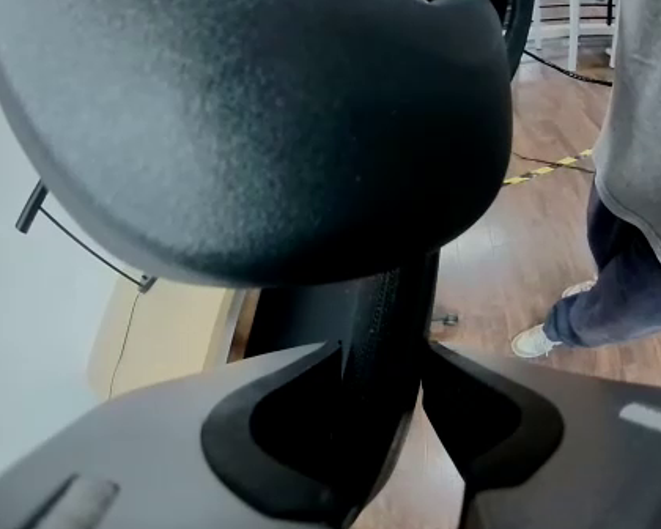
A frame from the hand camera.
| distance from the surface at (564, 208) to the surface at (206, 339) | 140.6cm |
| the surface at (537, 344) camera depth | 63.0cm |
| which farther the surface at (564, 208) vs the surface at (206, 339) | the surface at (564, 208) |
| which nearer the surface at (200, 332) vs the surface at (584, 178) | the surface at (200, 332) |
